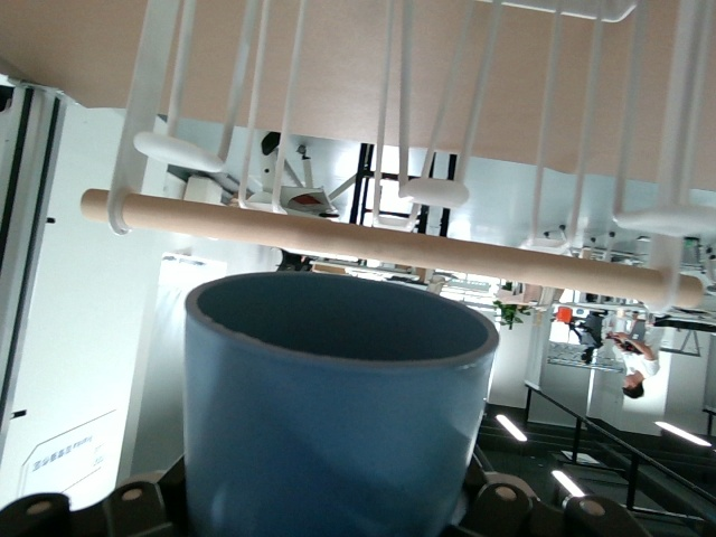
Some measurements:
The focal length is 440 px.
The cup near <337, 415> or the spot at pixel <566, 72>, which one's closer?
the cup near <337, 415>
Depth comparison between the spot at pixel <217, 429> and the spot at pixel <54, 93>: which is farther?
the spot at pixel <54, 93>
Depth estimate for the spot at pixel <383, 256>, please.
17.0 cm
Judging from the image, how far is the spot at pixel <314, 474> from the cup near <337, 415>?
1.2 cm
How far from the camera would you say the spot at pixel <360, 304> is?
13.3 cm
